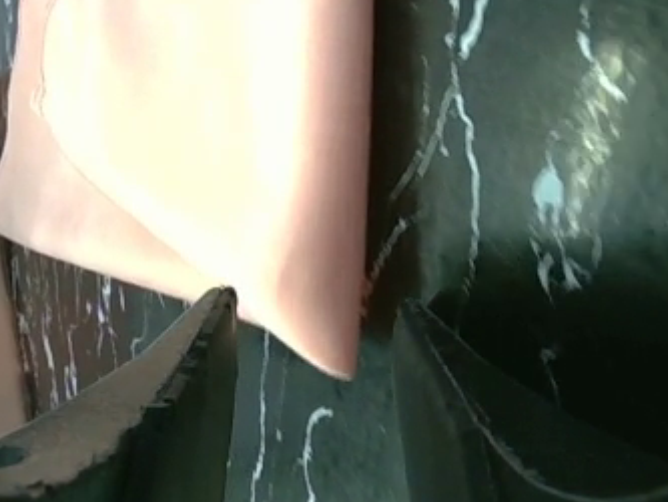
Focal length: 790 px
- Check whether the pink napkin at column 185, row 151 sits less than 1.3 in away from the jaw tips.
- No.
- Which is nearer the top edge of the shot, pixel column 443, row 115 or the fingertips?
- Pixel column 443, row 115.
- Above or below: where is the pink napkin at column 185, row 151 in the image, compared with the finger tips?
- Above.
